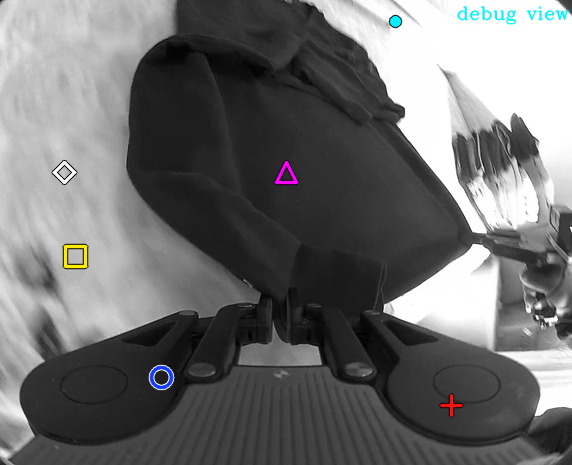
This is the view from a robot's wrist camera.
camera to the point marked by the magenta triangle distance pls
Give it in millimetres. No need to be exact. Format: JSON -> {"result_mm": 274}
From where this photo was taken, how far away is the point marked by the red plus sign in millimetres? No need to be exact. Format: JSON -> {"result_mm": 41}
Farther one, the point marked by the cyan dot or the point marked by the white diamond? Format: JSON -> {"result": "point marked by the cyan dot"}
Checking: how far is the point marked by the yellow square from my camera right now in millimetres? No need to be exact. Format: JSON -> {"result_mm": 157}
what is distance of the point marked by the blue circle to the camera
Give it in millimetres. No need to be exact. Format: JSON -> {"result_mm": 52}
